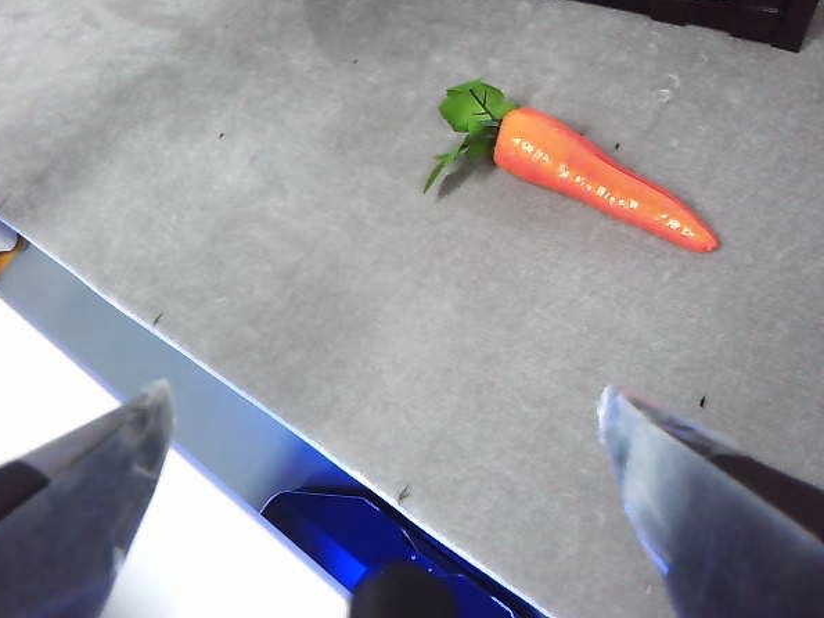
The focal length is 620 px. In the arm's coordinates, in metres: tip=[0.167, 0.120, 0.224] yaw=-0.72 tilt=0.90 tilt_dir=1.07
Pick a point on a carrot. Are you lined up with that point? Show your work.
Carrot: pixel (596, 182)
Where the gripper would land if it went straight down: (496, 535)
Gap right in the picture ≈ 0.074 m
Gap up in the picture ≈ 0.184 m
Picture right, in the arm's axes = (cos(yaw), sin(yaw)) = (cos(-0.72), sin(-0.72)) = (0.752, -0.659)
Picture up, in the arm's axes = (-sin(yaw), cos(yaw)) = (0.659, 0.752)
Move = gap right × picture right + gap up × picture up = 0.074 × (0.752, -0.659) + 0.184 × (0.659, 0.752) = (0.177, 0.090) m
New position = tip + move = (0.167, 0.120) + (0.177, 0.090) = (0.344, 0.210) m
Length of the move = √(0.177² + 0.090²) = 0.199 m
Lined up (within 0.02 m)? 0.199 ≥ 0.02, so no
